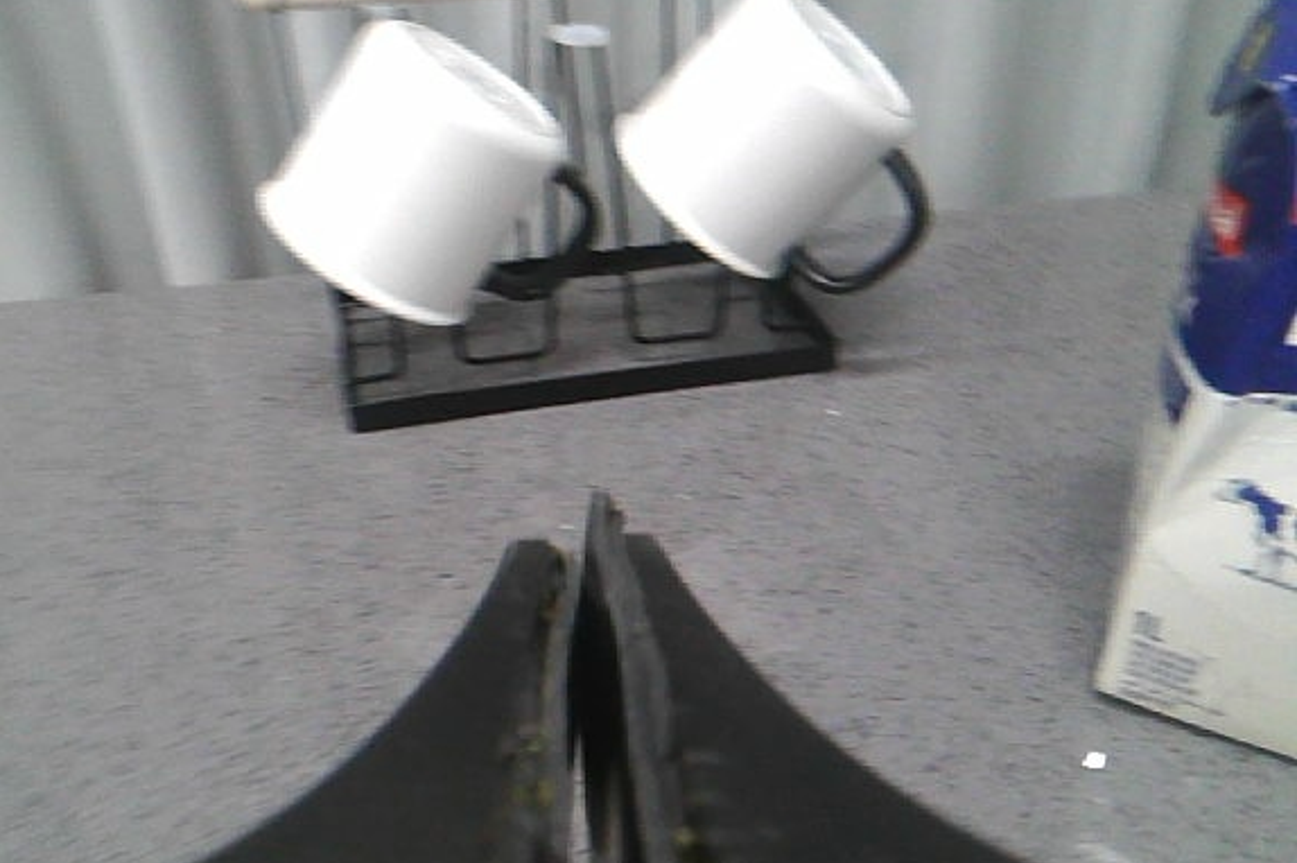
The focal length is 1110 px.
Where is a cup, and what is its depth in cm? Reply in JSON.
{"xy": [421, 154], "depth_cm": 39.7}
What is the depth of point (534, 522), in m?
0.427
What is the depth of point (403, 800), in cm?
6.8
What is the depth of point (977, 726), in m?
0.336
